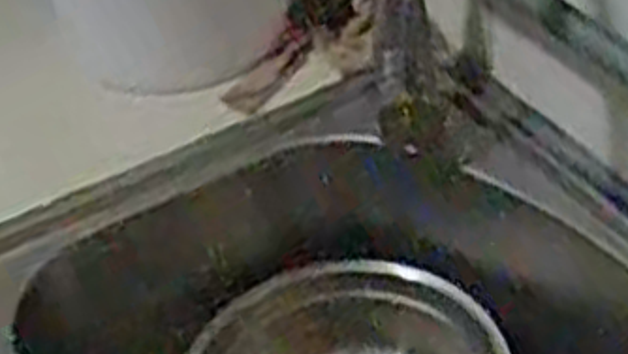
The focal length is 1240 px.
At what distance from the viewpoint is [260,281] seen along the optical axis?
917mm

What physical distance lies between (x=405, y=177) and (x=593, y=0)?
0.704 feet

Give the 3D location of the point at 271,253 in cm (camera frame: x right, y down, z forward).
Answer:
(-3.1, 5.6, 91.1)

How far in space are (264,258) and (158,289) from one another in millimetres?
79

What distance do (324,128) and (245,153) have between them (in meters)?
0.060

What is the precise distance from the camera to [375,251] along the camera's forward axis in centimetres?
92.1

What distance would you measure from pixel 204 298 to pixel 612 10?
1.191ft

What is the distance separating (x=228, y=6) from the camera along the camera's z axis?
3.596 feet

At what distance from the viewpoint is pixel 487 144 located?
2.940ft

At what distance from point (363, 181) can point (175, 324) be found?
0.564ft

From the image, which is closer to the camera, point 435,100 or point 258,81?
point 435,100

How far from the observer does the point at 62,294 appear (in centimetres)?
86.7

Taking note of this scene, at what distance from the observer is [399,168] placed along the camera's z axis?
900mm

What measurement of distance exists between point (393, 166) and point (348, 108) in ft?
0.177

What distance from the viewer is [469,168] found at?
35.53 inches

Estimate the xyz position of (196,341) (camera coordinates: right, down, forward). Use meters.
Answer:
(-0.086, 0.121, 0.911)

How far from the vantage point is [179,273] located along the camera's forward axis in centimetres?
89.9

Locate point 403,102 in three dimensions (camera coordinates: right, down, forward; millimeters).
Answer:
(63, -53, 877)

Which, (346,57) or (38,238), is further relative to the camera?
(346,57)

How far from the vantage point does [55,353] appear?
877 mm
